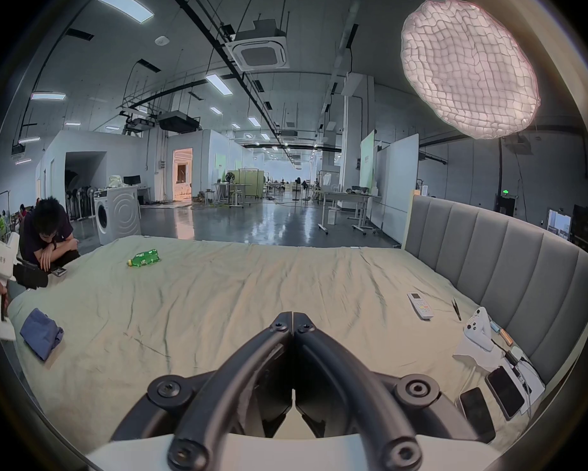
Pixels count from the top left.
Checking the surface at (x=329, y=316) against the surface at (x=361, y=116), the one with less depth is the surface at (x=329, y=316).
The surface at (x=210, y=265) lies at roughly seventy-one centimetres from the camera.
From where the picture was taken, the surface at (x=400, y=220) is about two hundred sixty-one centimetres away.
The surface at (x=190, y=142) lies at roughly five hundred eighty-eight centimetres from the camera.
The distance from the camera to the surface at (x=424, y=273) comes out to sixty-nine centimetres.
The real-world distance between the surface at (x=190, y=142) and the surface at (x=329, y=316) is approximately seven hundred ninety-five centimetres.
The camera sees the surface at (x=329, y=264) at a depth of seventy-nine centimetres.
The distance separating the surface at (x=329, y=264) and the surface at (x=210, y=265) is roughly fifty-two centimetres.
